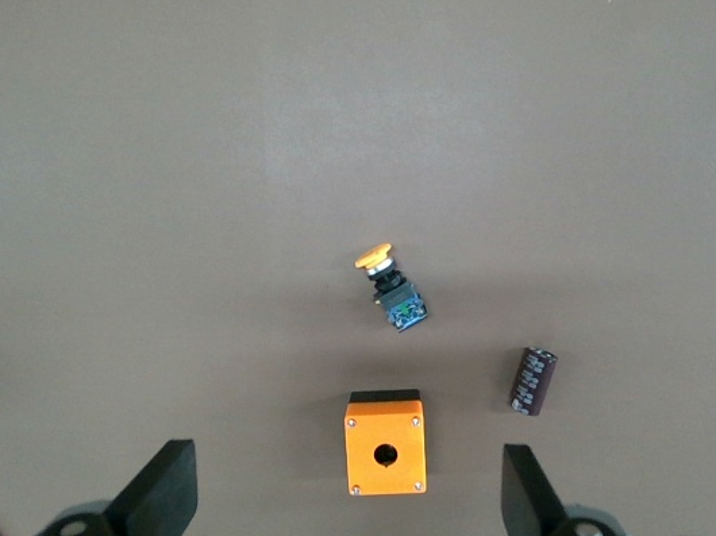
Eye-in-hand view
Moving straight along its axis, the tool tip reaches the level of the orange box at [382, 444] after 31.6 cm.
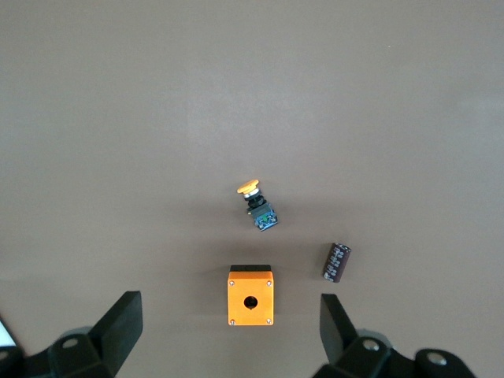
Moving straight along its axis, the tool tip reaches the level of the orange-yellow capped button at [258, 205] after 33.6 cm.
